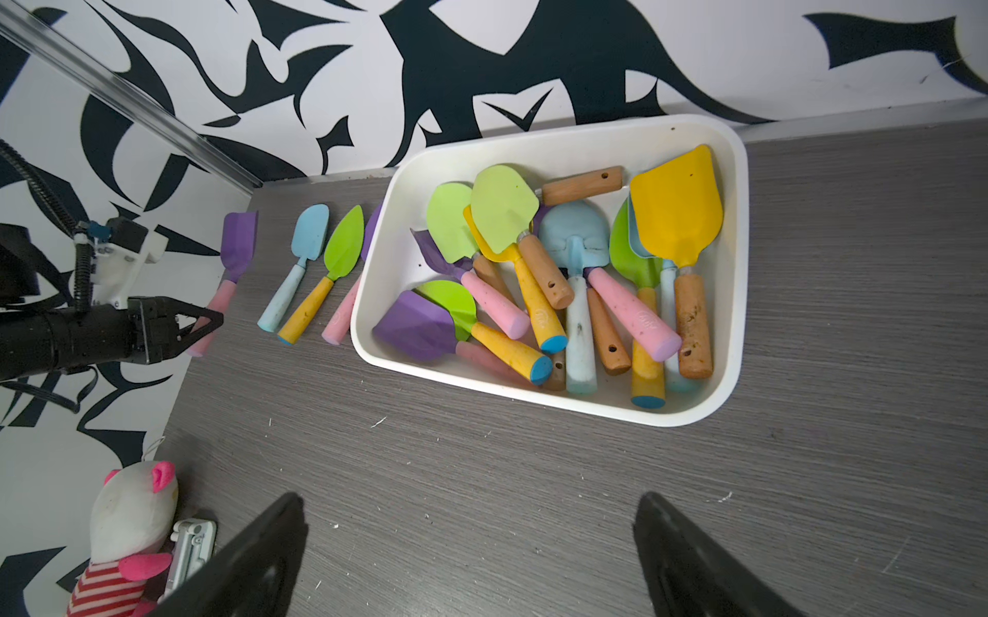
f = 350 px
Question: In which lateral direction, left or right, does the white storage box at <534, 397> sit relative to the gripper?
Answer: right

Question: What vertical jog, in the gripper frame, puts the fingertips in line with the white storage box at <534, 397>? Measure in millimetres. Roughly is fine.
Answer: 94 down

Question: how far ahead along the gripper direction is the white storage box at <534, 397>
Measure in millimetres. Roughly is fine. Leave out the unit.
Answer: 158

